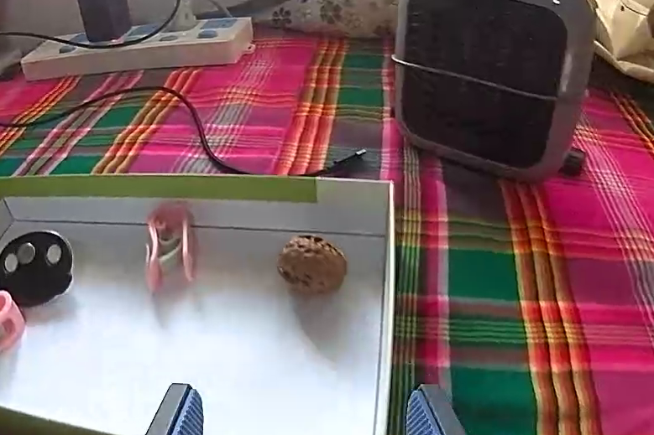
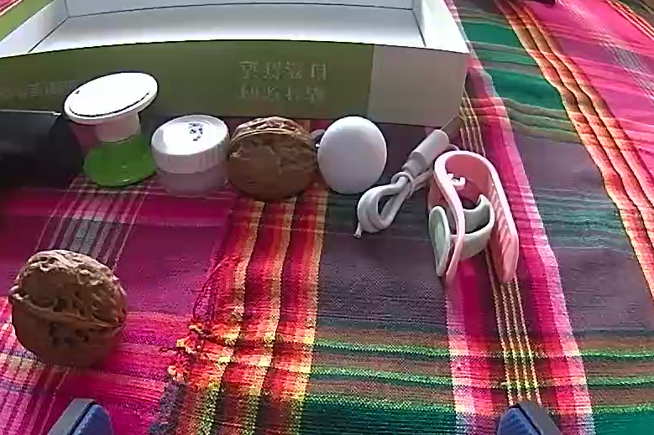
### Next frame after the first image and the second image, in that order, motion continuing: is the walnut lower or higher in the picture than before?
higher

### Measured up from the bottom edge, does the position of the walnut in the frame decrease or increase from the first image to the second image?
increase

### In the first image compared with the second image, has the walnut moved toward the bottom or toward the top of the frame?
toward the bottom

